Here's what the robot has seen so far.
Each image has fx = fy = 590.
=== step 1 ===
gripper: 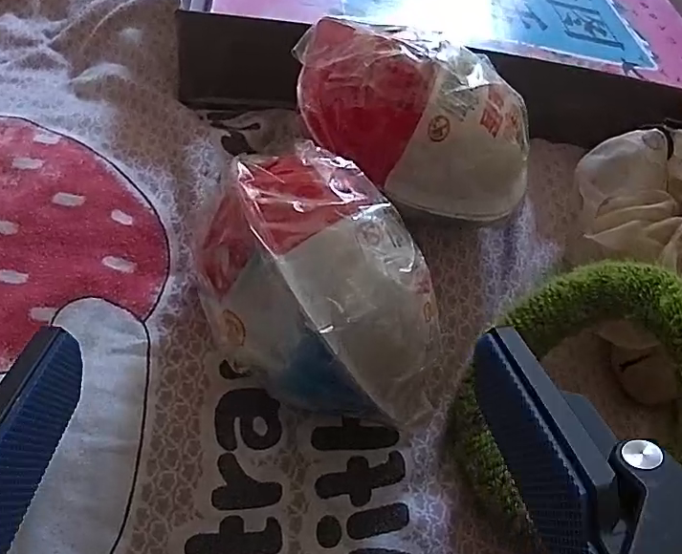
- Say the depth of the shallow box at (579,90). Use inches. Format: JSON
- {"value_in": 7.9}
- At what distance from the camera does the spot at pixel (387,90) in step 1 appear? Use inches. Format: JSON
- {"value_in": 5.6}
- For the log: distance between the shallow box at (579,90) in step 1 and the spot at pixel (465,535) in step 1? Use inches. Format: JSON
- {"value_in": 6.2}
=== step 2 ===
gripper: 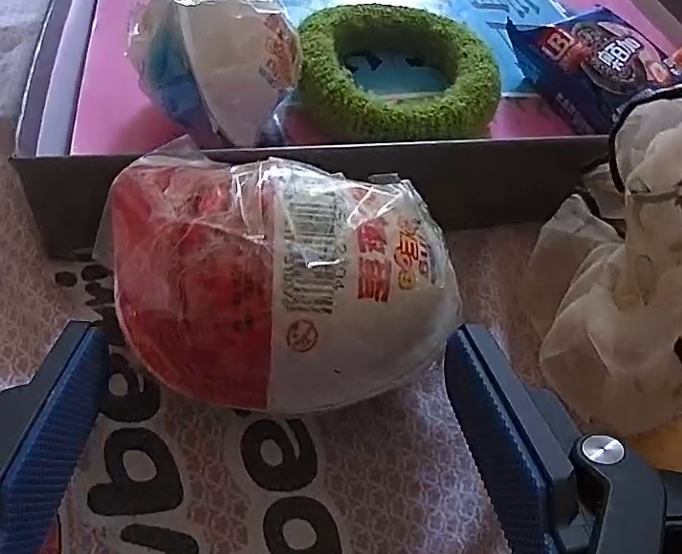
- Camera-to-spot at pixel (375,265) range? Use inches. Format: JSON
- {"value_in": 4.3}
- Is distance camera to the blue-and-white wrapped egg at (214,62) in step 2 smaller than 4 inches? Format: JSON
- {"value": false}
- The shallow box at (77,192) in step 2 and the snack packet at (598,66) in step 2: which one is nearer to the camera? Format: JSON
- {"value": "shallow box"}
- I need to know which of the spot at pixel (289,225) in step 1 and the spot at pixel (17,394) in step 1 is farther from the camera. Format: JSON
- {"value": "spot at pixel (289,225) in step 1"}
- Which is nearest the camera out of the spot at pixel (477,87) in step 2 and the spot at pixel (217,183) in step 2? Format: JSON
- {"value": "spot at pixel (217,183) in step 2"}
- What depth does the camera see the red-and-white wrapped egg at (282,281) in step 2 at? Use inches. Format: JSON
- {"value_in": 4.1}
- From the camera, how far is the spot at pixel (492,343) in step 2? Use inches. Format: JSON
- {"value_in": 4.4}
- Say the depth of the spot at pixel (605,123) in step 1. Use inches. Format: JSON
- {"value_in": 8.4}
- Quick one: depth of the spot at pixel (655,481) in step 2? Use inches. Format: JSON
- {"value_in": 3.0}
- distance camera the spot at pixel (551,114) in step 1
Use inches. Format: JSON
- {"value_in": 8.2}
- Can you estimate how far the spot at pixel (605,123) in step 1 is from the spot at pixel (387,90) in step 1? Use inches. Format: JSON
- {"value_in": 4.7}
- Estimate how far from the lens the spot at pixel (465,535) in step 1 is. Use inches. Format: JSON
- {"value_in": 5.4}
